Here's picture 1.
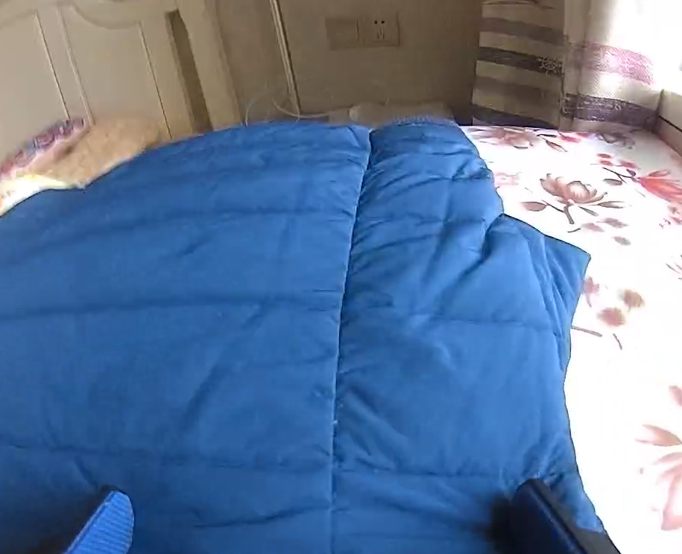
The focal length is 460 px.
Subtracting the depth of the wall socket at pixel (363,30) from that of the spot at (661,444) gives -89.3 cm.
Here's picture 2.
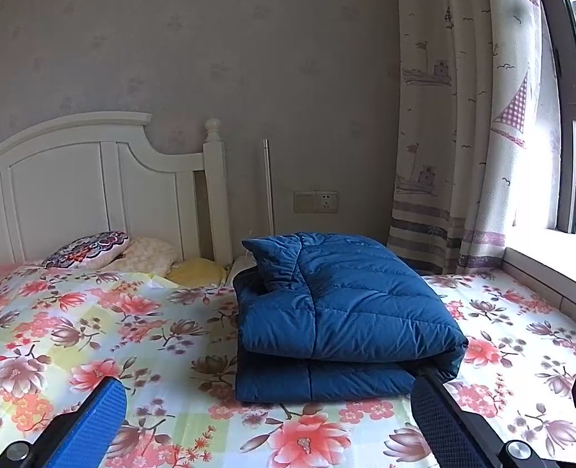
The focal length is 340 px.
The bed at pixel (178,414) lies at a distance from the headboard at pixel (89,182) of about 124.7 cm.
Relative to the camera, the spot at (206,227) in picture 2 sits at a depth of 134.2 cm.
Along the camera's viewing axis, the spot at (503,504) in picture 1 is 9.9 cm out.
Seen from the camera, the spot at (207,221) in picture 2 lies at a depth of 133.8 cm.
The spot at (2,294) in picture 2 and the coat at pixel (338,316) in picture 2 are 67.2 cm apart.
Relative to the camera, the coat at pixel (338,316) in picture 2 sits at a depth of 33.1 cm.
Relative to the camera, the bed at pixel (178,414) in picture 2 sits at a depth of 32.3 cm.
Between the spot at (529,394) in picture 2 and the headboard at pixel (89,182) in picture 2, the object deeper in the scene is the headboard at pixel (89,182) in picture 2.
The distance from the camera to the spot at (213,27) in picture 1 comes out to 101.3 cm.
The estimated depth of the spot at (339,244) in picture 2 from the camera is 51.8 cm.
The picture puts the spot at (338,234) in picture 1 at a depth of 17.8 cm.
